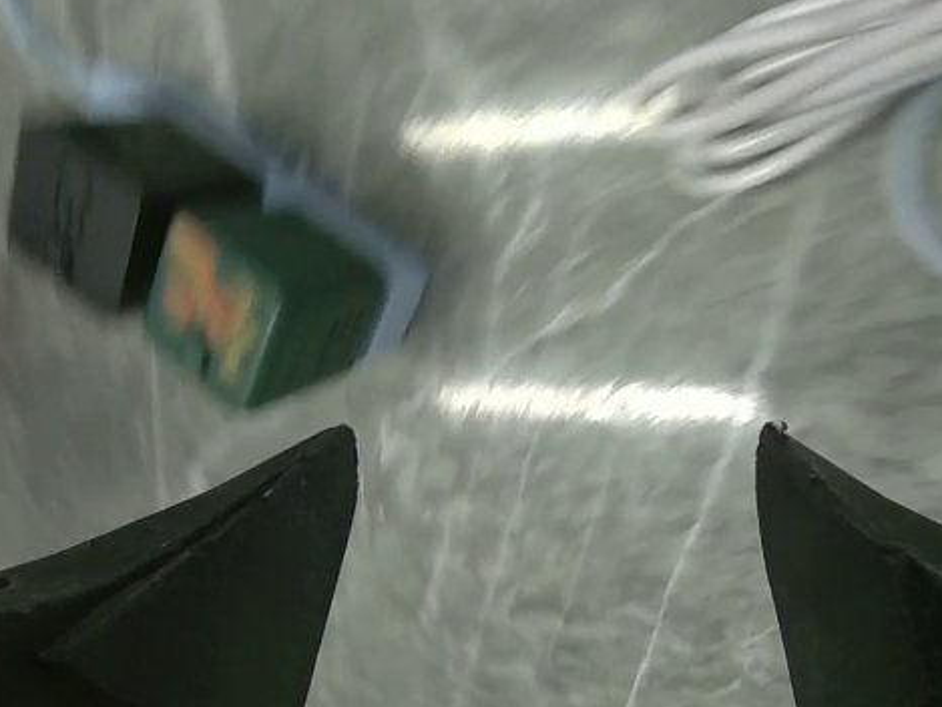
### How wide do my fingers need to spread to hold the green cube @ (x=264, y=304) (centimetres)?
Approximately 7.6 cm.

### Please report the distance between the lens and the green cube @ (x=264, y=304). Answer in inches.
Its depth is about 10.0 in.

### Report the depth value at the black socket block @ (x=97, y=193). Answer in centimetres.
Close to 26.7 cm.

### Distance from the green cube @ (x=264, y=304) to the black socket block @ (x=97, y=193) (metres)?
About 0.076 m apart.

